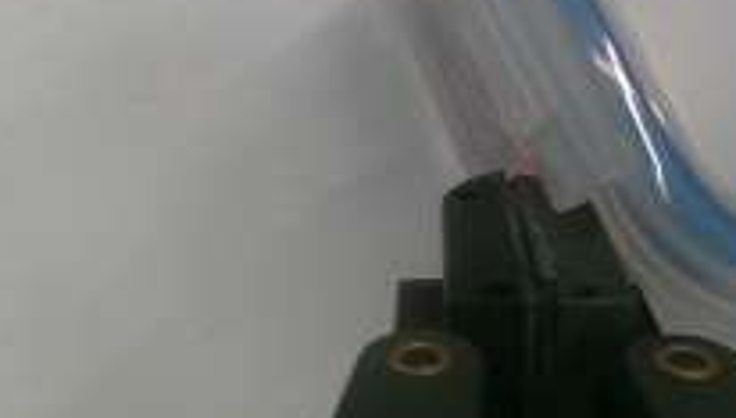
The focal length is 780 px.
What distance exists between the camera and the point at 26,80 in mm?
156

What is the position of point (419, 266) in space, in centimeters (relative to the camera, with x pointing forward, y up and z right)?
(14.2, -1.1, 1.0)

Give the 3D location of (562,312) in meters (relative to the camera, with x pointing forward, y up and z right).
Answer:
(0.083, -0.011, 0.021)

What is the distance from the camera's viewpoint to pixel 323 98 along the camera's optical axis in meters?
0.157

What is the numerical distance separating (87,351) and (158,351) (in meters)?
0.011

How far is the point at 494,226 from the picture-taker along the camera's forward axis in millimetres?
101

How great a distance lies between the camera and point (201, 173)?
0.488ft

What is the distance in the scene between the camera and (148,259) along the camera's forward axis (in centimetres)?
14.1

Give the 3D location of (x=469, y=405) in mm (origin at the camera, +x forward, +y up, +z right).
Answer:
(70, -18, 9)

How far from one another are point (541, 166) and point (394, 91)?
46mm

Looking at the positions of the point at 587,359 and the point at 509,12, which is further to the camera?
the point at 509,12

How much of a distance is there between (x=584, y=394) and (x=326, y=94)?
0.092m

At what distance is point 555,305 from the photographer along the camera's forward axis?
0.279 feet

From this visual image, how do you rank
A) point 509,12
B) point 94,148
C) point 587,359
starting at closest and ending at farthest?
point 587,359 → point 509,12 → point 94,148

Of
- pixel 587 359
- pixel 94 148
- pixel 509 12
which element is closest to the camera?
pixel 587 359

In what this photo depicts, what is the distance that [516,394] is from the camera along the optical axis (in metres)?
0.084

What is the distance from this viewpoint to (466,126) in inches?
5.83

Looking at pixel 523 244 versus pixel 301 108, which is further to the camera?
pixel 301 108

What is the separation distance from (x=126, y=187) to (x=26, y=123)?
23 millimetres

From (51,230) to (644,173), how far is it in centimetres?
10.1

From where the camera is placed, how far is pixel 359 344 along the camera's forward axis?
0.135m

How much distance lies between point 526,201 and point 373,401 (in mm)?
51

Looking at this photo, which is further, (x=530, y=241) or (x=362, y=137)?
(x=362, y=137)
